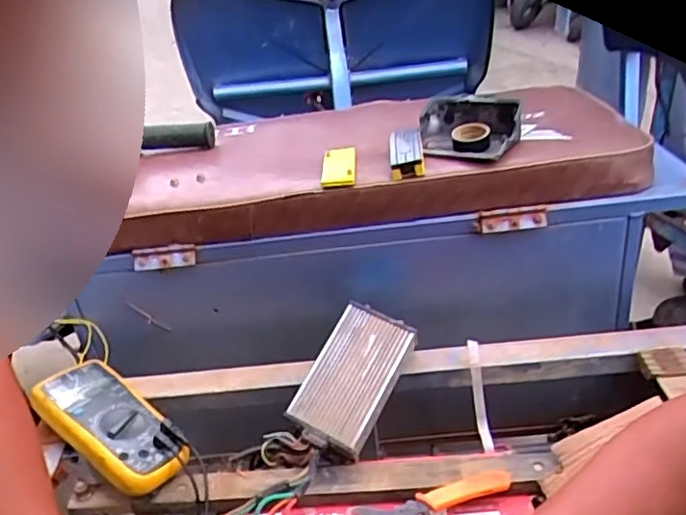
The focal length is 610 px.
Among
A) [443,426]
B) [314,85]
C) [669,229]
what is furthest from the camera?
[314,85]

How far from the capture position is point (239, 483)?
0.62 m

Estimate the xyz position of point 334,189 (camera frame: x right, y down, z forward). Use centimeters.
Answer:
(-0.9, -7.5, 67.5)

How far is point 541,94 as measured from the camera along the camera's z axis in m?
0.82

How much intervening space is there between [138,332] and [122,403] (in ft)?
0.41

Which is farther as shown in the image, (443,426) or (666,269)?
(666,269)

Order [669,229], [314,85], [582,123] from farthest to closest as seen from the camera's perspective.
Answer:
[314,85]
[669,229]
[582,123]

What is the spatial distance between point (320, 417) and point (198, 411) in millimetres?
161

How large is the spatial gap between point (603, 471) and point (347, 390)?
322 millimetres

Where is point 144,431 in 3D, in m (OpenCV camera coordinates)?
(-0.207, 0.181, 0.636)

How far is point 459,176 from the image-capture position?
67.1 cm

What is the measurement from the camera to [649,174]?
67.8 centimetres

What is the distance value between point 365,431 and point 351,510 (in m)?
0.08

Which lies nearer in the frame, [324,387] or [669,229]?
[324,387]

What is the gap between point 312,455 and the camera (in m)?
0.62

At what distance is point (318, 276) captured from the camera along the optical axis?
28.87 inches

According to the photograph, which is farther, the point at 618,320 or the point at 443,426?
the point at 443,426

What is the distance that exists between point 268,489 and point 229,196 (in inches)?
12.39

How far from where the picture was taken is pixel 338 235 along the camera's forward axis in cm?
70.3

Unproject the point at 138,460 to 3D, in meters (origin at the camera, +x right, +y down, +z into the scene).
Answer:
(-0.203, 0.201, 0.606)

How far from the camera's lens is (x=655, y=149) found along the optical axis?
0.68 m

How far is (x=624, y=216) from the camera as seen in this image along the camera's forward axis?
68.9cm

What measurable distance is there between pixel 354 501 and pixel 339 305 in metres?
0.24
